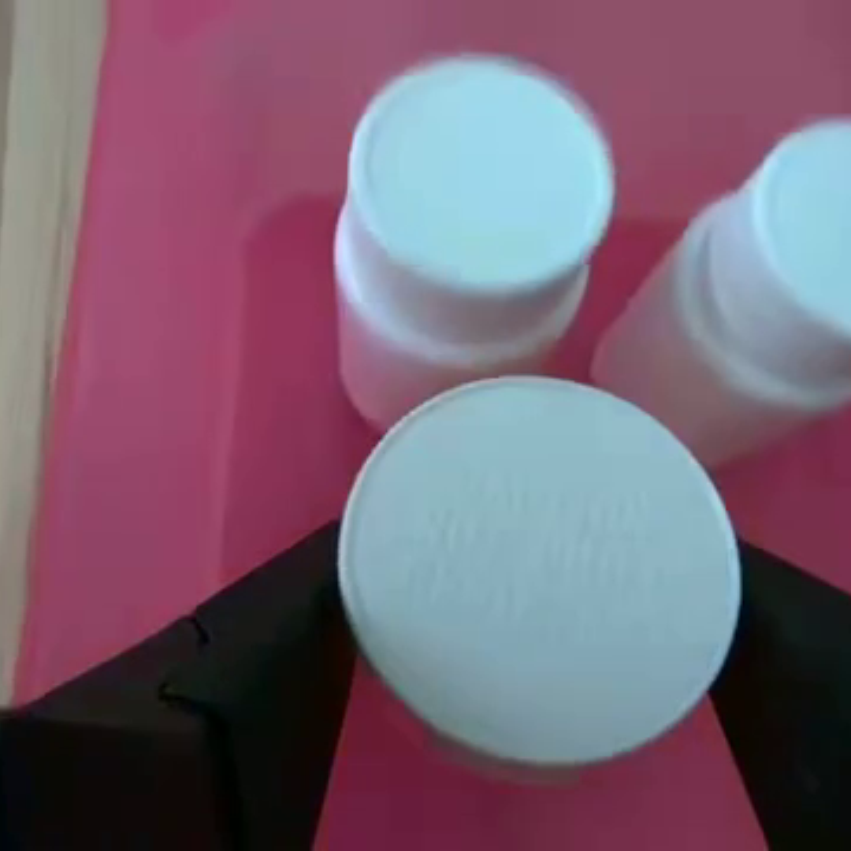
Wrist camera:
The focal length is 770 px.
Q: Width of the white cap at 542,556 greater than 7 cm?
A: no
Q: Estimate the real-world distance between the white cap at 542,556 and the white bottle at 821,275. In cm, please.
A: ~6.3 cm
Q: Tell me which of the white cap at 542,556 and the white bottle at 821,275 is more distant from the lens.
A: the white bottle
